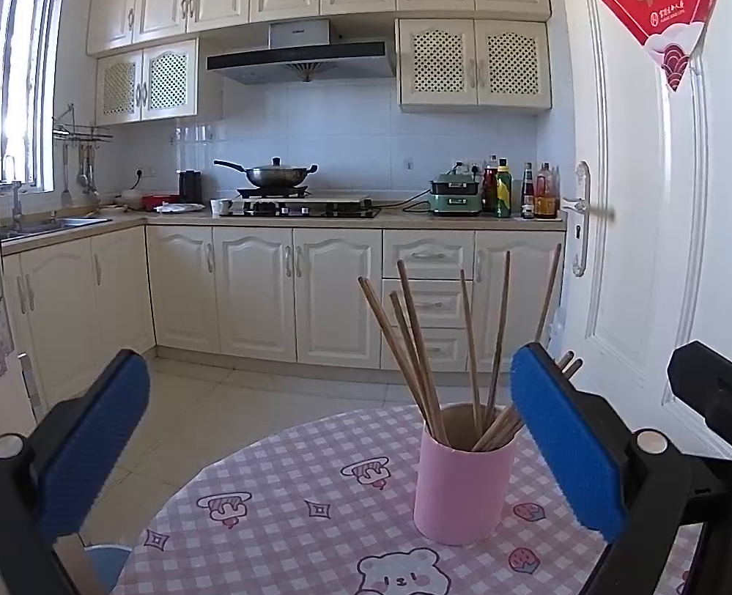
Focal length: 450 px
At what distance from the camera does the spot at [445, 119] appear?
About 2.269 m from the camera.
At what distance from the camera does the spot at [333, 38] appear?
About 1.970 m from the camera.
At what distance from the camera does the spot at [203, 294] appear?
About 2.166 m from the camera.
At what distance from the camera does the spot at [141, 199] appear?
About 2.462 m from the camera.
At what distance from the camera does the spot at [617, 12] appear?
About 0.632 m from the camera.
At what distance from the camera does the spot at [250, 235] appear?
About 2.045 m from the camera.
